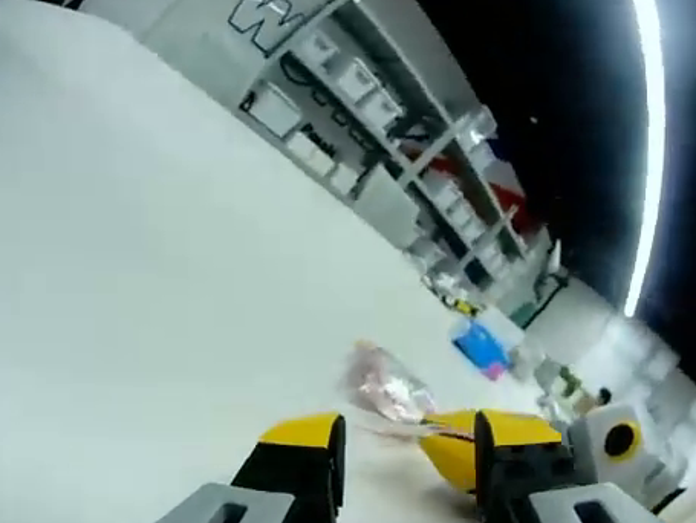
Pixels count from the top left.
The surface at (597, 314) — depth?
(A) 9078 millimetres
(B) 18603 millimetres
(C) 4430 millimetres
C
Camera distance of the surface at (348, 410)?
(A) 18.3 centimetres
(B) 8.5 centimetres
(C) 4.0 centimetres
A
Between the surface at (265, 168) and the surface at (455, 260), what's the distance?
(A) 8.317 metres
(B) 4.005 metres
B
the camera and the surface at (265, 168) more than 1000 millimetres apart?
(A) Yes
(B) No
B
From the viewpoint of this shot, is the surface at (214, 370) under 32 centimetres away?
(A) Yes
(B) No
A
